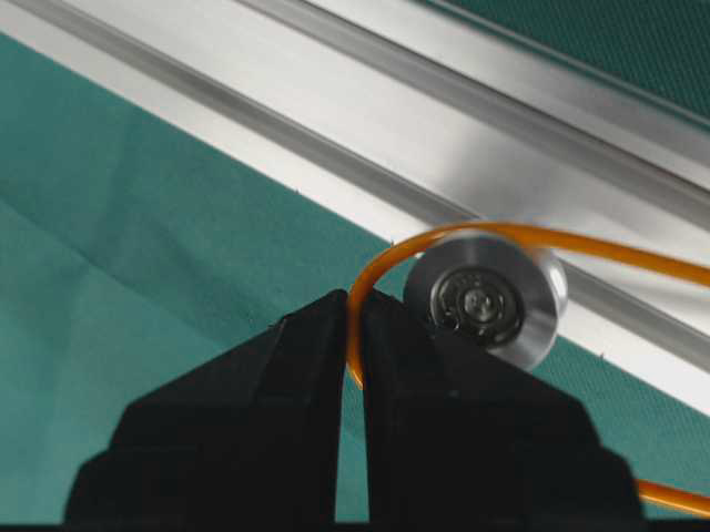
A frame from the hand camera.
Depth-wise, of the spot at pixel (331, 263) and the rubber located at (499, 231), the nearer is the rubber located at (499, 231).
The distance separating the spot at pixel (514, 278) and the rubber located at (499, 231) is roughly 10 millimeters.
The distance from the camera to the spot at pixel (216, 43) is 191 millimeters.
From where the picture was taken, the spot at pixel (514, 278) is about 138 millimeters away.
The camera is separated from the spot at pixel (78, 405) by 315 millimeters.
